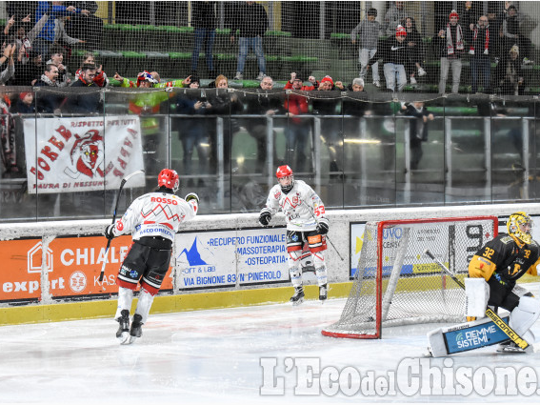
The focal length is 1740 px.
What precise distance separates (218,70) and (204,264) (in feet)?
11.8

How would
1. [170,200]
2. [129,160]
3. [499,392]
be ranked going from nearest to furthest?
[499,392]
[170,200]
[129,160]

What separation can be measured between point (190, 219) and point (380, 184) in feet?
14.8

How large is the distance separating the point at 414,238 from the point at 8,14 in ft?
17.4

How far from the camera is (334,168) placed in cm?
1963

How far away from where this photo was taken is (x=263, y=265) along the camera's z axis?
1841 cm

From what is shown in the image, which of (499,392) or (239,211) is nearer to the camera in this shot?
(499,392)

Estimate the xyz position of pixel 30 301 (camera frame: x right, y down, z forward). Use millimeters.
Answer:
(-2217, 915, 16101)

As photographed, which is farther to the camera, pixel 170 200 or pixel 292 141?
pixel 292 141

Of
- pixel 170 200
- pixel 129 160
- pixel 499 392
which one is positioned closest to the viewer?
pixel 499 392

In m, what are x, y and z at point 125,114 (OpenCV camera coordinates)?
(-1.45, -0.88, 17.48)

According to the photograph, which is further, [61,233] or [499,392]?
[61,233]

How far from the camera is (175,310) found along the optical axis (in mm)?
17445

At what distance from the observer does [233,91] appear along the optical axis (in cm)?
1859

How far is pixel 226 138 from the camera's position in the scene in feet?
60.4

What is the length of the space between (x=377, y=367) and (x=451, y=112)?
8.64 m

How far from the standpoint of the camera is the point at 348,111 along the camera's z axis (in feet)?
65.0

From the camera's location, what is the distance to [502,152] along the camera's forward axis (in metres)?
21.6

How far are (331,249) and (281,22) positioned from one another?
372 cm

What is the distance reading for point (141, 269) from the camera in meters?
14.4

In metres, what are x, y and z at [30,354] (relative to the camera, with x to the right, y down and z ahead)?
(-1.89, 1.20, 13.75)

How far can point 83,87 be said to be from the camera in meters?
17.2

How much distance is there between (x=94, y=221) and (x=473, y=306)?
506 cm
